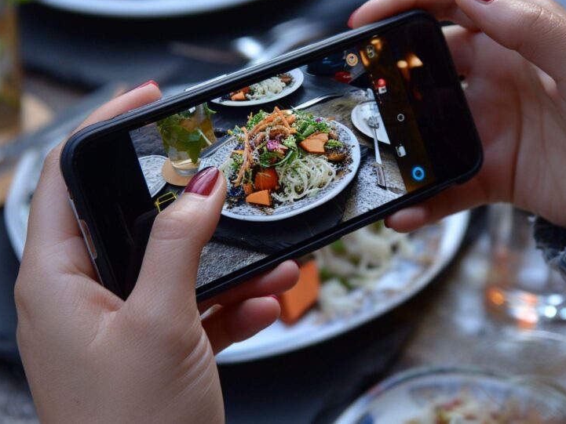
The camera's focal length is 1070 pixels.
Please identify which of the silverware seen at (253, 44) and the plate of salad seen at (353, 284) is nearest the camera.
the plate of salad
